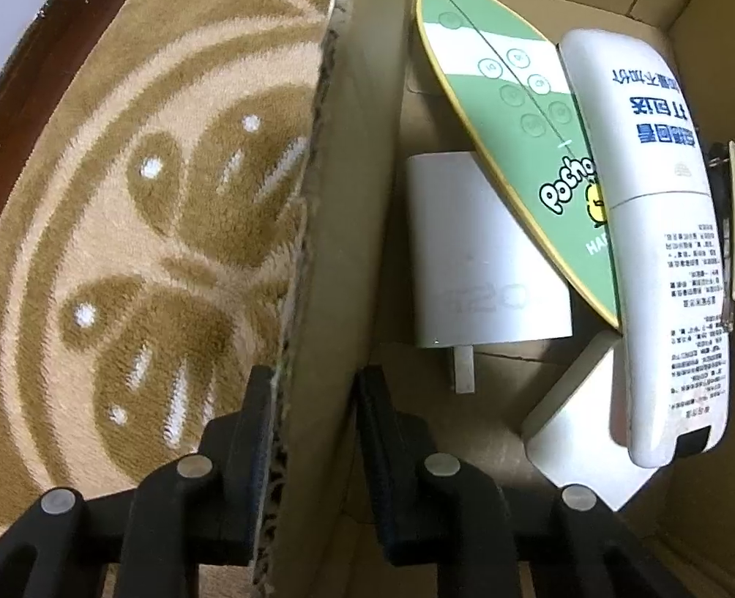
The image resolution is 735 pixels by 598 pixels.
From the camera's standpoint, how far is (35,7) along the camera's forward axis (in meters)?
0.623

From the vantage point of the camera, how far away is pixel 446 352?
15.4 centimetres

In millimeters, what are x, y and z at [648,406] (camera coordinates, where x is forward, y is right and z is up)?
(108, 81, -32)

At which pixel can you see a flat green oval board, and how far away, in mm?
(511,108), 130 mm

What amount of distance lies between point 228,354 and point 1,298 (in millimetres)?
146

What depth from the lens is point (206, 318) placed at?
178 mm

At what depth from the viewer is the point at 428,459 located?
8.3cm

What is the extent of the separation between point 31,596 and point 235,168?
0.178 m

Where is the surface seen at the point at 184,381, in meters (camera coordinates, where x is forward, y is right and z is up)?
(0.175, -0.075, -0.035)

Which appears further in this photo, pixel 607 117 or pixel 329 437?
pixel 607 117

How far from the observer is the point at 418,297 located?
0.460 feet

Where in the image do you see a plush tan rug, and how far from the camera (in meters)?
[87, 195], 0.191 meters

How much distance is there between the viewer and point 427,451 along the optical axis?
8.8cm

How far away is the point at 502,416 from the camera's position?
0.150m

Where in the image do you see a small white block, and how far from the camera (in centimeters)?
(577, 431), 12.8 centimeters

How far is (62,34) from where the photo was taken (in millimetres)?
715

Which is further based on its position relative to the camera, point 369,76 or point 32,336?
point 32,336

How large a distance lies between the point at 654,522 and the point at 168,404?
0.696 ft

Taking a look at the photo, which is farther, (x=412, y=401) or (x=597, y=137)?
(x=412, y=401)

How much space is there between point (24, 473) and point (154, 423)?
0.095 m

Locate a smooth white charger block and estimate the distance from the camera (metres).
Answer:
(476, 262), 0.133 metres
